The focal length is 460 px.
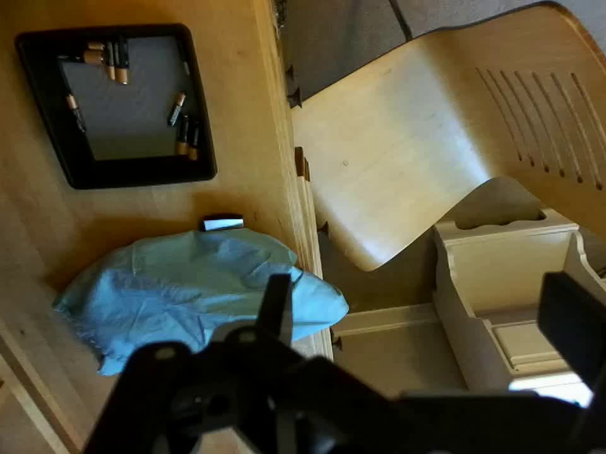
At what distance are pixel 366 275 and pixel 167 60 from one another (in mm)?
1218

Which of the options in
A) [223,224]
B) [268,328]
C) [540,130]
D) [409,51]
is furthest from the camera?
[409,51]

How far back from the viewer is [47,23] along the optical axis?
1.668ft

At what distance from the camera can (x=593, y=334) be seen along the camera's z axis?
122 millimetres

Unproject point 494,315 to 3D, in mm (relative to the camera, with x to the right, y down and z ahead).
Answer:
(680, 315, 1603)

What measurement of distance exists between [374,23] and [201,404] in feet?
3.920

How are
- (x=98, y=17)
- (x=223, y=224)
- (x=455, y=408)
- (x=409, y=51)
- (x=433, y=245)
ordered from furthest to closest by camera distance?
(x=433, y=245) > (x=409, y=51) > (x=223, y=224) > (x=98, y=17) > (x=455, y=408)

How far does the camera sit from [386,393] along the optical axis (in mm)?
1465

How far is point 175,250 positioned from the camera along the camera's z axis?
2.071ft

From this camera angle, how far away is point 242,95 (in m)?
0.554

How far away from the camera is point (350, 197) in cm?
102.2

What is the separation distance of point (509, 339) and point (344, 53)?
830 millimetres

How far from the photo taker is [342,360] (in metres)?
1.596

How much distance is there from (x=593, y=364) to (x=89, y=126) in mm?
583

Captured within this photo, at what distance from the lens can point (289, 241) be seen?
667 mm

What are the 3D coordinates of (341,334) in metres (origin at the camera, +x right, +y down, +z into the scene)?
(0.143, 0.393, 1.682)

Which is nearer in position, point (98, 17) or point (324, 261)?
point (98, 17)

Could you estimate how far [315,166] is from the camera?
0.980 meters

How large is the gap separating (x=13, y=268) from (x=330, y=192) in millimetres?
590

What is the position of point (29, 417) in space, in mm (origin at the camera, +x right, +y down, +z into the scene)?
(-359, 252, 633)

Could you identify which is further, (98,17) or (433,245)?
(433,245)

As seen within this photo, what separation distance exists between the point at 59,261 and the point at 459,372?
4.076ft
